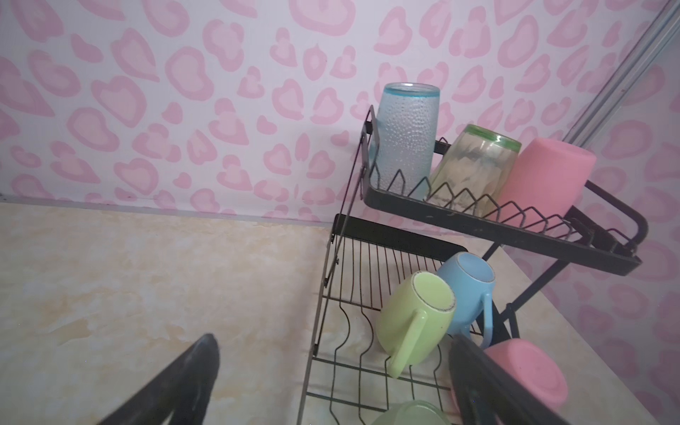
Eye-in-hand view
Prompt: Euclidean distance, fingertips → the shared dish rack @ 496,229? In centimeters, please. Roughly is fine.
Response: About 19 centimeters.

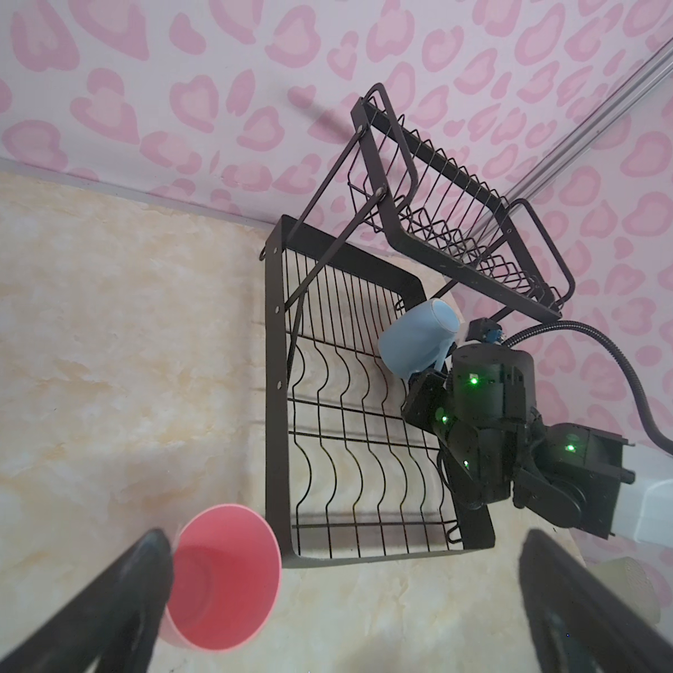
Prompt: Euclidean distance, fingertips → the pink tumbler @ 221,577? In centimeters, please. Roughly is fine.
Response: About 27 centimeters.

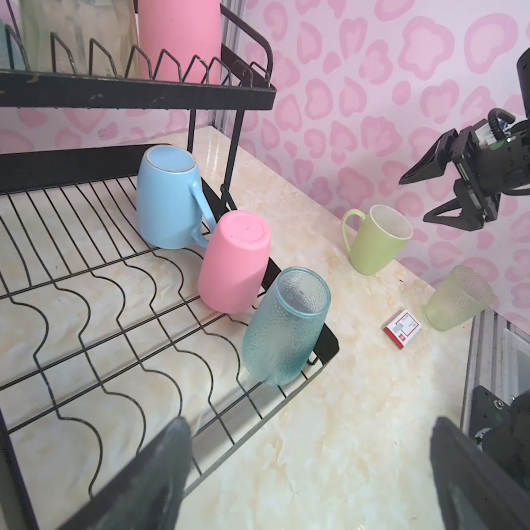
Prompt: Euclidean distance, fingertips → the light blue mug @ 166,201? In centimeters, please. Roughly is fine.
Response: About 33 centimeters.

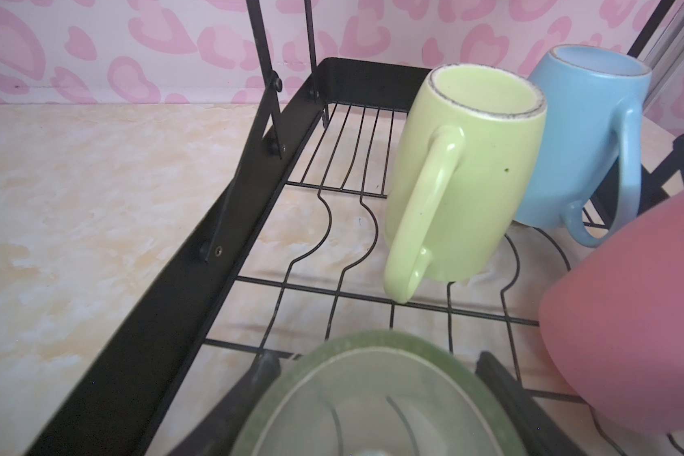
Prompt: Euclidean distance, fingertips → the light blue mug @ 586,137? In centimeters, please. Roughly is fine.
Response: About 17 centimeters.

